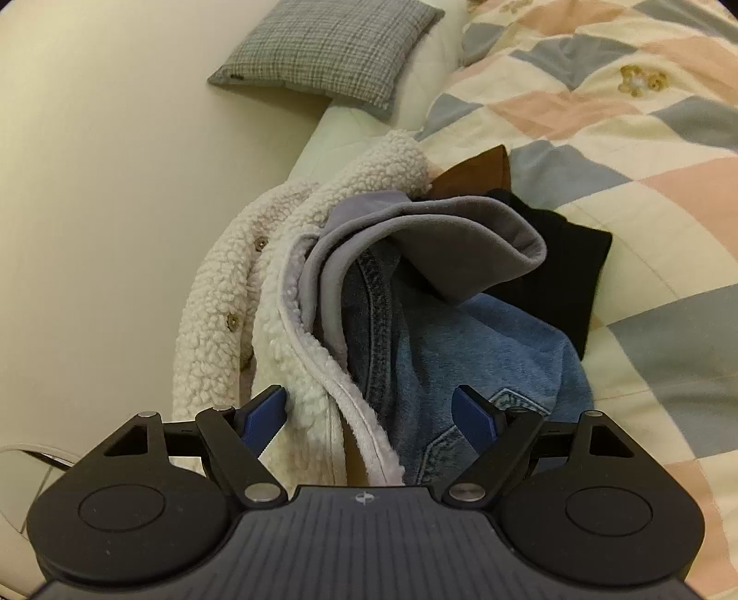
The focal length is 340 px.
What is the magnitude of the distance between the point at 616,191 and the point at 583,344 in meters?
0.144

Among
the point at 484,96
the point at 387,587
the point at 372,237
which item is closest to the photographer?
the point at 387,587

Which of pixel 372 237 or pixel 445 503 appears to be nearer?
pixel 445 503

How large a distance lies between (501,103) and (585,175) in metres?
0.208

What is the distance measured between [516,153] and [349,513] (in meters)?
0.413

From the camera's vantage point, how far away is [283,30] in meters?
0.537

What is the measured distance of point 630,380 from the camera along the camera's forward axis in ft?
0.671

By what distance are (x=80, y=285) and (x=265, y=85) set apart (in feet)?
1.952

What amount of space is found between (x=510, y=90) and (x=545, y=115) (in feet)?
0.297

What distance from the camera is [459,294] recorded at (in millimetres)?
235

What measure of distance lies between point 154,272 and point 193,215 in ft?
0.481

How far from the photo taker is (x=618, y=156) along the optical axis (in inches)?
9.89

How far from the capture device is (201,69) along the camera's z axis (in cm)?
58.5

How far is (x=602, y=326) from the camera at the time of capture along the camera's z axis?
0.235m

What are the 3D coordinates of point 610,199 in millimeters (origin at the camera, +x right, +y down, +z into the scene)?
(220, -103, 239)

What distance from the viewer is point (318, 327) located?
0.160 m

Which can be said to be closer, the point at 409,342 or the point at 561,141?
the point at 409,342

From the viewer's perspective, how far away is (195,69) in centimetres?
57.8

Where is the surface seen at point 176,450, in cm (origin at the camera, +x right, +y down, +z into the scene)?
(-5.3, 3.8, 8.0)

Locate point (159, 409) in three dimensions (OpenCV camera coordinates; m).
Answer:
(-0.466, 0.215, 0.654)

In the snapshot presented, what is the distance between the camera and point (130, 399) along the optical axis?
61.9 centimetres

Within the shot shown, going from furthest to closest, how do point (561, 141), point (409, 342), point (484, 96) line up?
point (484, 96) > point (561, 141) > point (409, 342)

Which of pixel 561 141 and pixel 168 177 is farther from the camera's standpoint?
pixel 168 177
